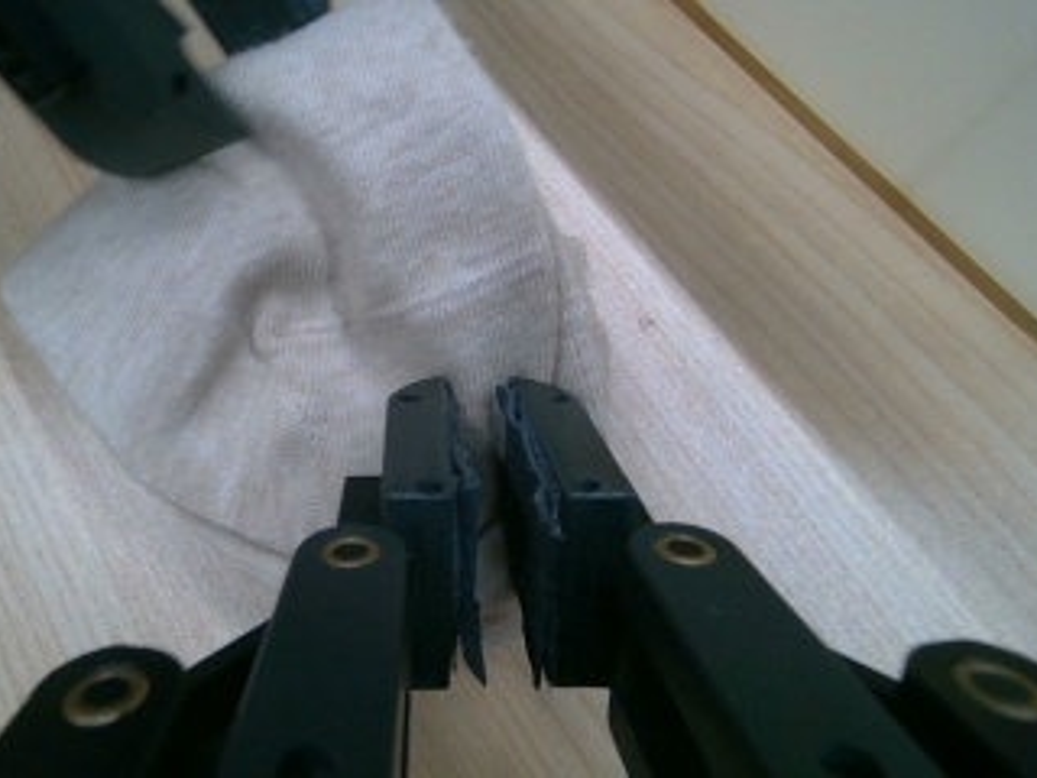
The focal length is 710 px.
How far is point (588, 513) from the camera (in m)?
0.069
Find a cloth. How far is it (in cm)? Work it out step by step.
Location: (335, 267)
Endpoints: (82, 411), (523, 157)
Size in pixels = √((523 − 82)² + (411 − 157)²) = 509 px
True size ≈ 7.1 cm
Distance = focal length × true size / size in pixels = 710 × 7.1 / 509 = 9.9 cm
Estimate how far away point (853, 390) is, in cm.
12.5
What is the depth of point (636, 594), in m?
0.062
